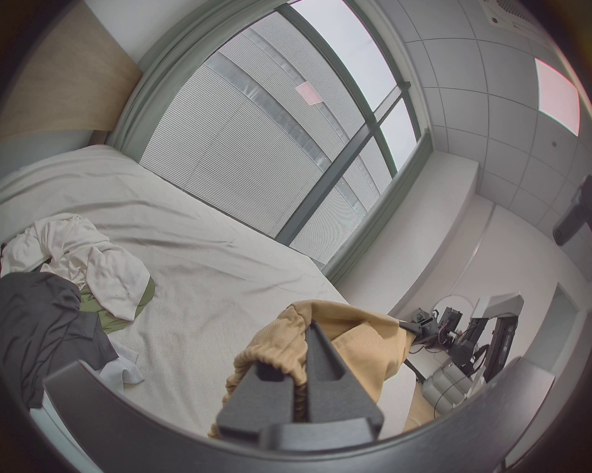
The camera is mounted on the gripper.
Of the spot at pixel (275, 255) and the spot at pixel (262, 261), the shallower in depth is the spot at pixel (262, 261).
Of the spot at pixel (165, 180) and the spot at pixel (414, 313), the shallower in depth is the spot at pixel (165, 180).
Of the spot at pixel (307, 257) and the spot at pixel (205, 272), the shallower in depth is the spot at pixel (205, 272).
